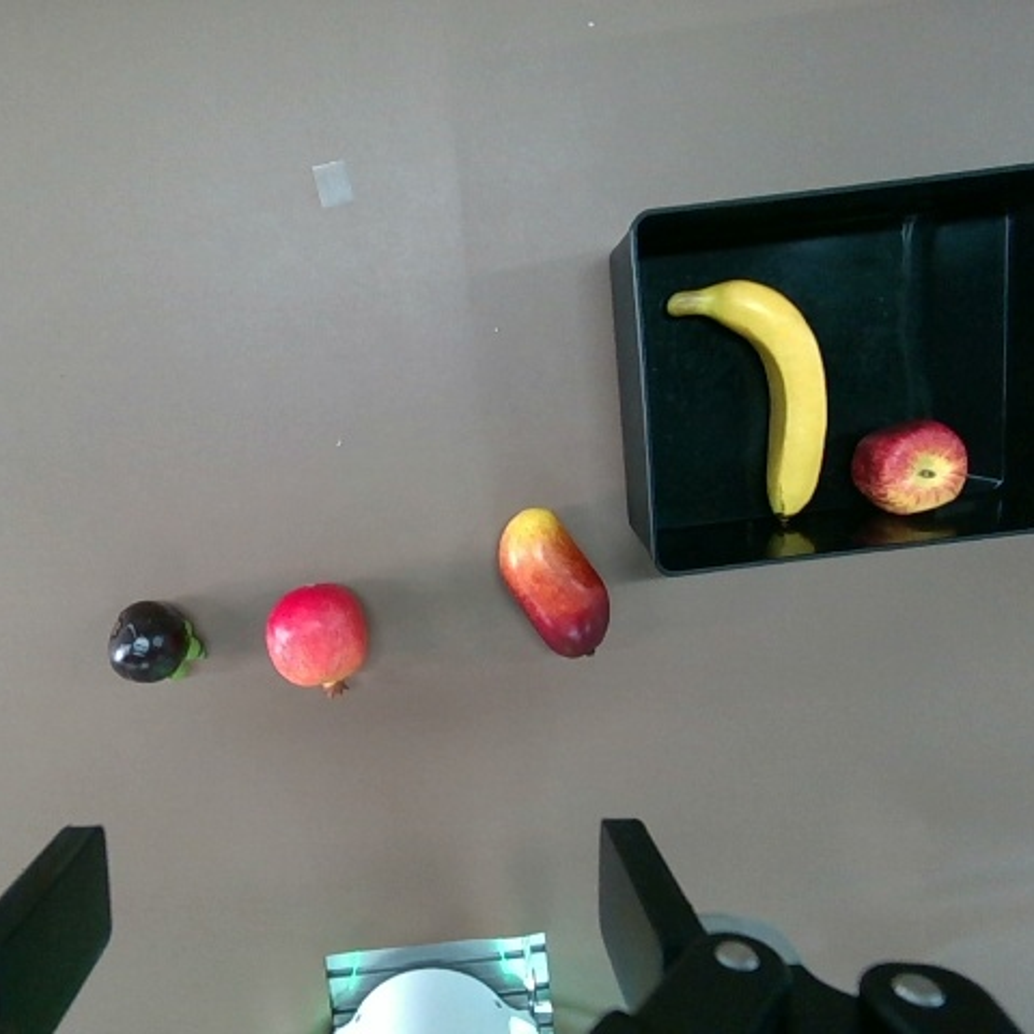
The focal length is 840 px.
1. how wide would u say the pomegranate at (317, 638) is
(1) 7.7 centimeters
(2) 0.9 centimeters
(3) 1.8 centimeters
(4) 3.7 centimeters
1
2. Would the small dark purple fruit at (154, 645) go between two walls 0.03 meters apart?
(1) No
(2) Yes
1
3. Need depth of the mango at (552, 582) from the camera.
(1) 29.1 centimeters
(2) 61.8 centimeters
2
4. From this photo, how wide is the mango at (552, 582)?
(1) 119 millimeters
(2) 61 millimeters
2
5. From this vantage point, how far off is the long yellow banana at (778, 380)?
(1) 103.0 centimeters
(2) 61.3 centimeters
2
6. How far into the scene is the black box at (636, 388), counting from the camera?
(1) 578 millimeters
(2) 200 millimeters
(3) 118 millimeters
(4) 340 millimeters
1
